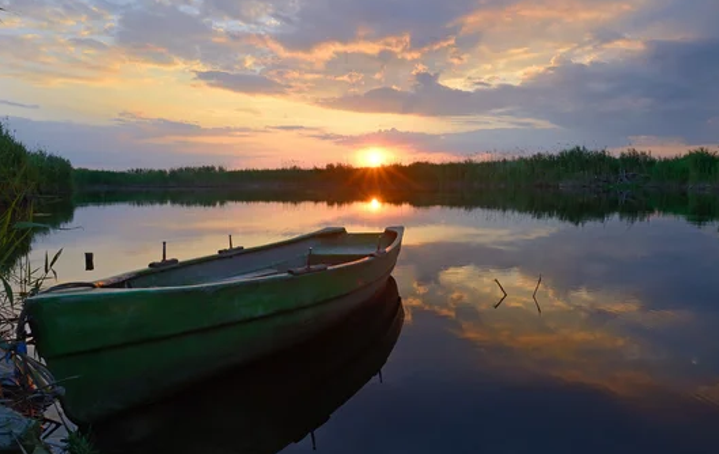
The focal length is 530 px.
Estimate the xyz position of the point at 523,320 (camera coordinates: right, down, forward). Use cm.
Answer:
(206, 116, 659)

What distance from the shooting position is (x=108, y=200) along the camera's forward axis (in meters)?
31.0

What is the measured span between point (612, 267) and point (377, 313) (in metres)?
5.42

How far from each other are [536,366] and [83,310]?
396 centimetres

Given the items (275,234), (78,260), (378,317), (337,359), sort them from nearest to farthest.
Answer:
(337,359) < (378,317) < (78,260) < (275,234)

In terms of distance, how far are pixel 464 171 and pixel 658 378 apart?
30.8m

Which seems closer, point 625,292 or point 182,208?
point 625,292

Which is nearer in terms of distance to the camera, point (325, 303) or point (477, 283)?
point (325, 303)

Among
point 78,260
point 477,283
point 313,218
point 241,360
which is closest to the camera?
point 241,360

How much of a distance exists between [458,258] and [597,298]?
3512 mm

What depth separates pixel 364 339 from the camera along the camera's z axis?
6.14 m

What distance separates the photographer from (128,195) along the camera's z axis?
38392 millimetres

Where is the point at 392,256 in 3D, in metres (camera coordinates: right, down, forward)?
(0.46, 0.41, 7.36)

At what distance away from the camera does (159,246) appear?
12.6m

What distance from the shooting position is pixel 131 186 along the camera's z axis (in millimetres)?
44360

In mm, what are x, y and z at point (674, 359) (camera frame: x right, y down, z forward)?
(3140, 1319, 5228)

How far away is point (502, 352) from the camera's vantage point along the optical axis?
5.53 meters

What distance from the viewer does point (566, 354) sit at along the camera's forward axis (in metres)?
5.41

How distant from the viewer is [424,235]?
14.1 metres

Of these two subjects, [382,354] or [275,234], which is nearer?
[382,354]

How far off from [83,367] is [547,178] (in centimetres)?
3161

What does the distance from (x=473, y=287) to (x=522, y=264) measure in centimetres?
226

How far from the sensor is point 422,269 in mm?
9838
